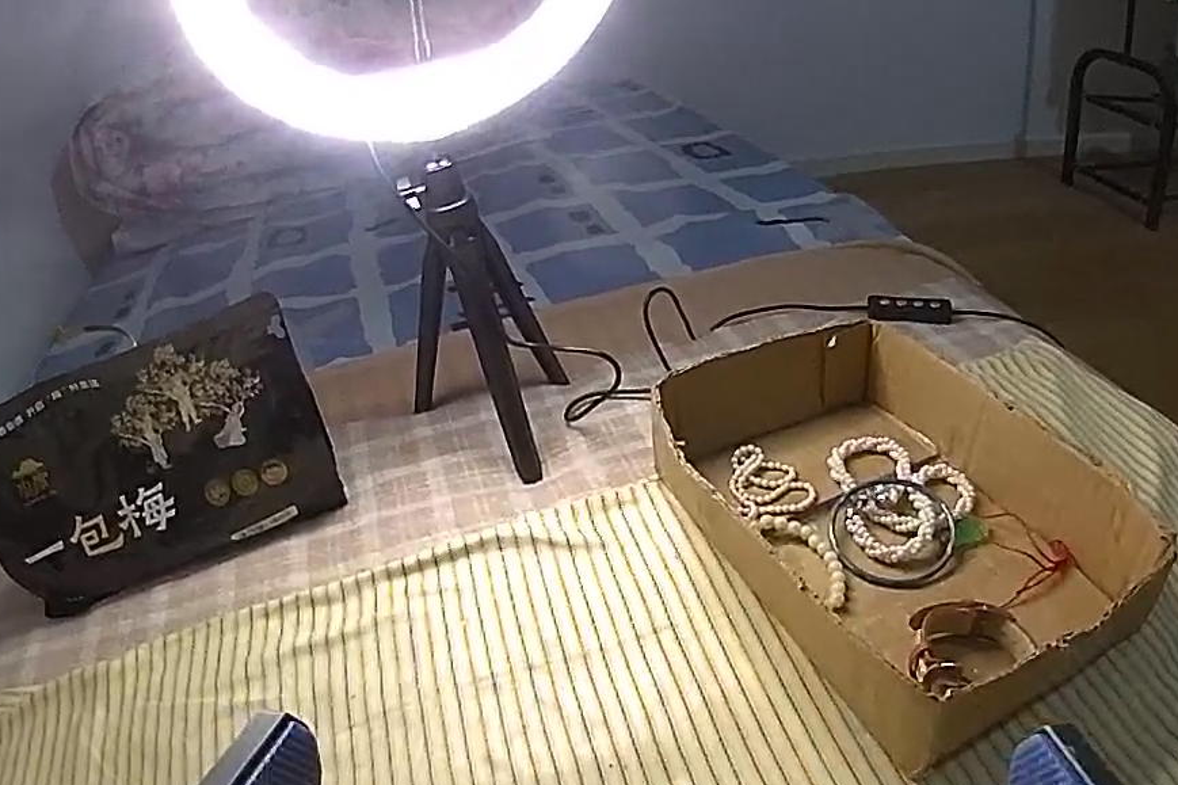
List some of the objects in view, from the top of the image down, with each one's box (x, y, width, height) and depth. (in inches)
1. cardboard box: [655, 323, 520, 453]; 20.9 in
2. white bead bracelet: [729, 443, 90, 74]; 19.1 in
3. white bead bracelet: [843, 479, 96, 88]; 18.0 in
4. brown bracelet: [907, 599, 121, 101]; 14.9 in

